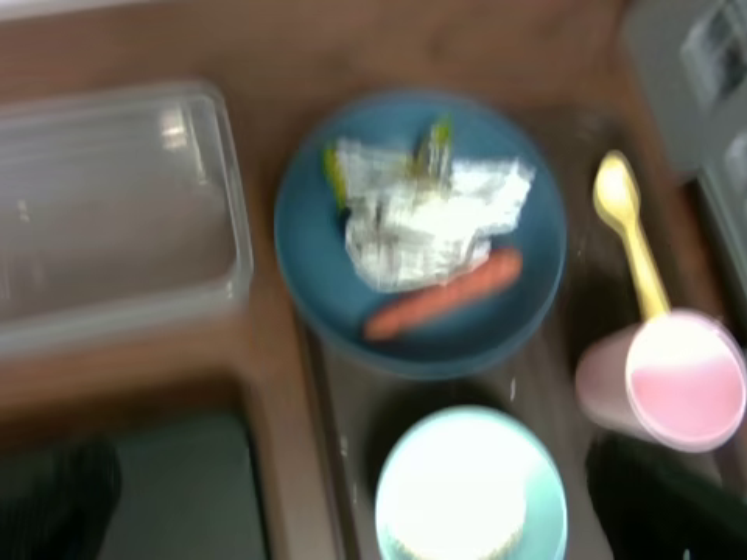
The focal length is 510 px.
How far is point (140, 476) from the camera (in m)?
0.34
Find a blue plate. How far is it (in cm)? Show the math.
Pixel: (444, 350)
Edges: (286, 172), (555, 292)
Size in pixels = √((555 − 286)² + (292 − 172)²) = 295 px
Physical size ≈ 20.1 cm
Distance = focal length × physical size / size in pixels = 510 × 20.1 / 295 = 34.7 cm
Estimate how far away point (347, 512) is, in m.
0.34
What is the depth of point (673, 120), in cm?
41.7
